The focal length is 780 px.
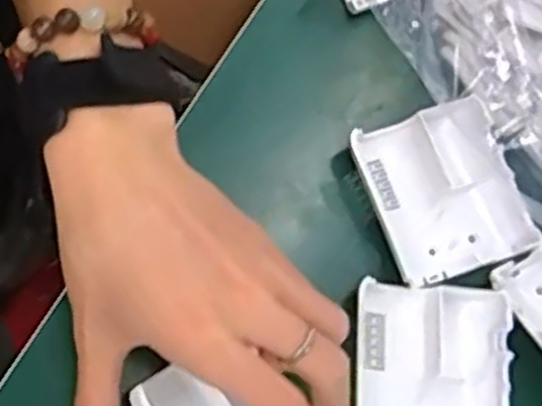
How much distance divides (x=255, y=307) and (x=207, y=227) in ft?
0.119

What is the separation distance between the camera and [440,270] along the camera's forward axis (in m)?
0.389

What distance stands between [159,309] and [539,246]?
7.59 inches

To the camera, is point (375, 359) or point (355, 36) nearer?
point (375, 359)

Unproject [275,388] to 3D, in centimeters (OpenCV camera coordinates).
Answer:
(0.1, 7.0, 29.7)

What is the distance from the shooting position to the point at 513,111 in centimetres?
40.2

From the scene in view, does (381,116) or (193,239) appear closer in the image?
(193,239)

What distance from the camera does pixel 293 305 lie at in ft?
1.026

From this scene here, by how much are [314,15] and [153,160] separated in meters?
0.155

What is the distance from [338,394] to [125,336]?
0.088 m

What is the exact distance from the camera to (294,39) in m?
0.418

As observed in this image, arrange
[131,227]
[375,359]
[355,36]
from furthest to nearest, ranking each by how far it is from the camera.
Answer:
[355,36], [375,359], [131,227]

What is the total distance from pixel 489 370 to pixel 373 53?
0.163m

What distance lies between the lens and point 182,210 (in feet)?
0.991

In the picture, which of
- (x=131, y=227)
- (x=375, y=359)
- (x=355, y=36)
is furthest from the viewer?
(x=355, y=36)

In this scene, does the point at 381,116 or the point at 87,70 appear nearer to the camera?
the point at 87,70

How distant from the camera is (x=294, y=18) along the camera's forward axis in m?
0.418

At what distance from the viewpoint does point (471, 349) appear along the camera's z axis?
0.376m

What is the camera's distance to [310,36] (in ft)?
1.366

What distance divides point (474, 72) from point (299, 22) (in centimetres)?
9.1

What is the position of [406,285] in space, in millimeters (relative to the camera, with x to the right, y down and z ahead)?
(61, 39, 374)

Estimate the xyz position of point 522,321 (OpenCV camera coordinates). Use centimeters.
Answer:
(11.2, 5.4, 37.3)

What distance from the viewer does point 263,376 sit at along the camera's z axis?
11.65 inches
